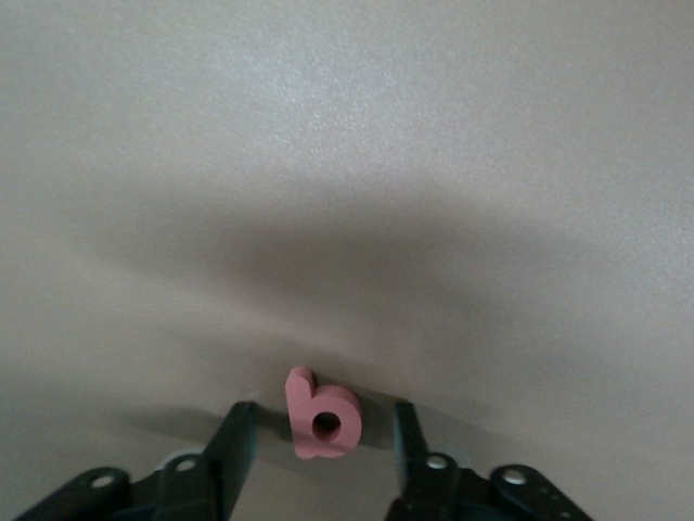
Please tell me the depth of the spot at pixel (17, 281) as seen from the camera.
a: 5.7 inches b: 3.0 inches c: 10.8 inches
a: 5.7 inches
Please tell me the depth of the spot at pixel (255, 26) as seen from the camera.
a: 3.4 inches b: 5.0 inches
b: 5.0 inches
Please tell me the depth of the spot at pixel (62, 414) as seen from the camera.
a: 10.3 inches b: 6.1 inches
b: 6.1 inches
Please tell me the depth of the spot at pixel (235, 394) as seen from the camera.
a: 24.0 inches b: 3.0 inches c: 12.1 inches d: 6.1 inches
d: 6.1 inches
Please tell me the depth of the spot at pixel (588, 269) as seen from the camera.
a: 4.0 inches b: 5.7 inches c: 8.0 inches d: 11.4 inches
b: 5.7 inches
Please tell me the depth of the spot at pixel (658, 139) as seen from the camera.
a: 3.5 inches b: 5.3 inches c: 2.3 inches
b: 5.3 inches
